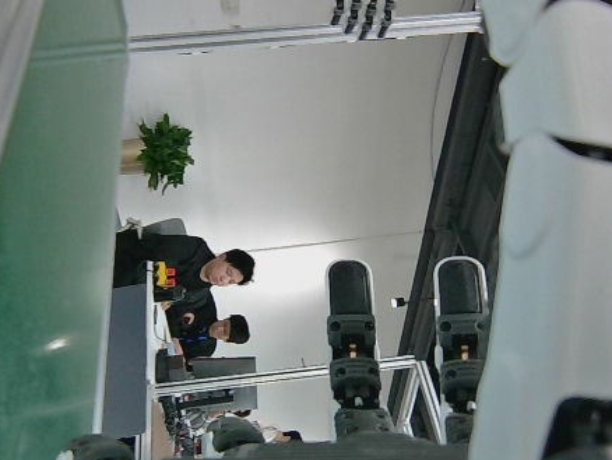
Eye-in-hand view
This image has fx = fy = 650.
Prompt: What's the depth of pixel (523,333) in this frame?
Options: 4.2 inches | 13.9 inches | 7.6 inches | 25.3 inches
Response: 4.2 inches

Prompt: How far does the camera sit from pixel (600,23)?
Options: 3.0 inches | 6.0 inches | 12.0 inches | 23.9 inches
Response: 6.0 inches

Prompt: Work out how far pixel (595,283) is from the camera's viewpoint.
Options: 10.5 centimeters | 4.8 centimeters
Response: 10.5 centimeters

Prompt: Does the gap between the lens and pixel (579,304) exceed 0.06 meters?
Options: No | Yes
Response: Yes

